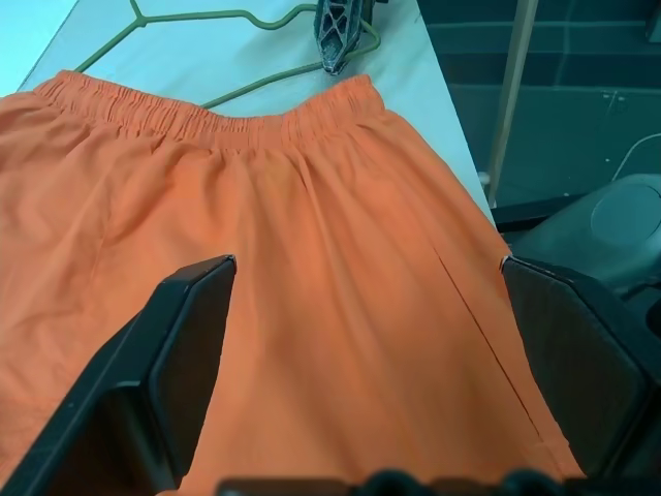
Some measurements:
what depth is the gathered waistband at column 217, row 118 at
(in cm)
Approximately 26.8 cm.
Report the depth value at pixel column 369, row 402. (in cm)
I'd estimate 16.0 cm.
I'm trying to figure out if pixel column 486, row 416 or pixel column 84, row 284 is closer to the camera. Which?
The nearer one is pixel column 486, row 416.
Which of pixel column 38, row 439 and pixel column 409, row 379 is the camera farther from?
The more distant is pixel column 409, row 379.
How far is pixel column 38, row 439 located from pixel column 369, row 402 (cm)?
About 12.4 cm.
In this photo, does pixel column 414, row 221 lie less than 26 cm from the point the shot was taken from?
Yes
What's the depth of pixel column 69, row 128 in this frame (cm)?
Maybe 26.0 cm.
